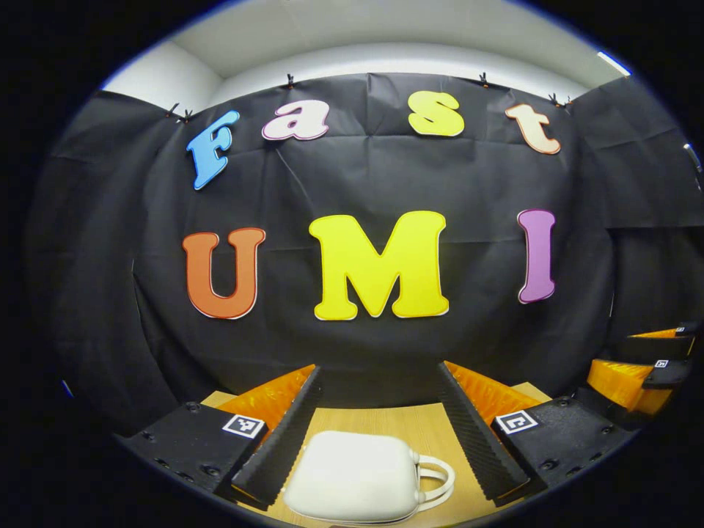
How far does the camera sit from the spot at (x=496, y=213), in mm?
480 mm.

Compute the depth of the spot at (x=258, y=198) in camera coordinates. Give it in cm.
56.6 cm.

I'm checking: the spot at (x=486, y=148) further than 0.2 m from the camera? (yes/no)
Yes.

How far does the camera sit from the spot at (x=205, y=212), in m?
0.586 m.

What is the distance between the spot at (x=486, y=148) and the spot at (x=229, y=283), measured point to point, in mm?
812 mm.

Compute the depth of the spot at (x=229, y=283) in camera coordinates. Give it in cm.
56.4 cm.

